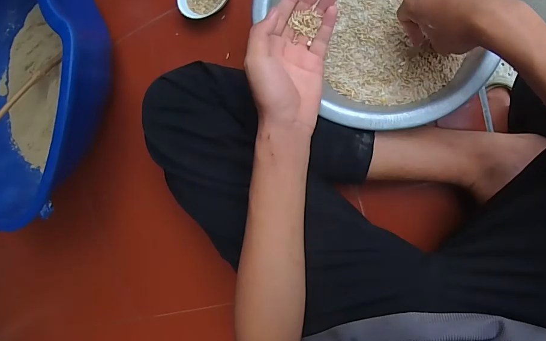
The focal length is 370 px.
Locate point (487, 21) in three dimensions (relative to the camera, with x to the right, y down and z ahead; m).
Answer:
(0.167, -0.134, 0.254)

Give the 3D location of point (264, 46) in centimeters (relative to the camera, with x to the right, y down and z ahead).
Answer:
(-1.3, -12.1, 34.9)

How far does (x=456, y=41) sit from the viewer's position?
293 mm

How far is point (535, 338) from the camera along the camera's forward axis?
28.3cm

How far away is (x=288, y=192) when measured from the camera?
0.372m

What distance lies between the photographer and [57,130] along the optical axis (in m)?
0.420

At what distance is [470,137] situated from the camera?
416mm

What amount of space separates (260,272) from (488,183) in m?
0.293

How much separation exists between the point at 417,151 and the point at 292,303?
0.232 m

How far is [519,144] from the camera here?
40.4cm

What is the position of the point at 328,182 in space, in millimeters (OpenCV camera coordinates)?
(72, 15, 474)

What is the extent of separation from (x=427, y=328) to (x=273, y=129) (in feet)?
0.850

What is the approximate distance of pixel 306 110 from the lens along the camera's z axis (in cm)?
37.2

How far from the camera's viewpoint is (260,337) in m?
0.363

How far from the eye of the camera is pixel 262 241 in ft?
1.219
